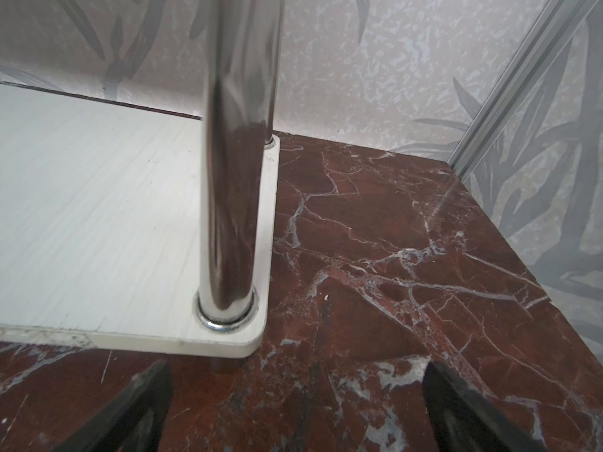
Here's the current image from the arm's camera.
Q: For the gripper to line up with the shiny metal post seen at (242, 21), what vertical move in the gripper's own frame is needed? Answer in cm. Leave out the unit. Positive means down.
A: -9.8
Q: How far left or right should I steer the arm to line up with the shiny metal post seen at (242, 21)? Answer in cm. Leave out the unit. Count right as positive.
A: -0.9
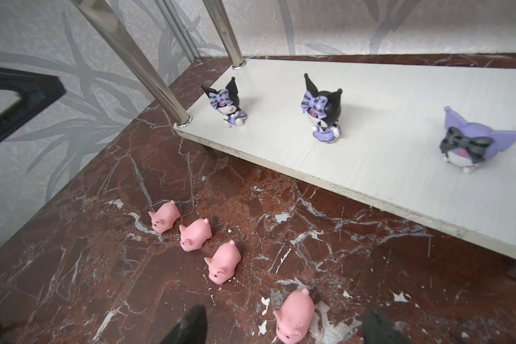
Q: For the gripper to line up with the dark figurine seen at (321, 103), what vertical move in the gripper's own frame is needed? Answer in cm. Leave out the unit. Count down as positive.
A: -6.0
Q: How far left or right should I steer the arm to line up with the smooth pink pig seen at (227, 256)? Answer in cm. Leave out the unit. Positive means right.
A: -6.2
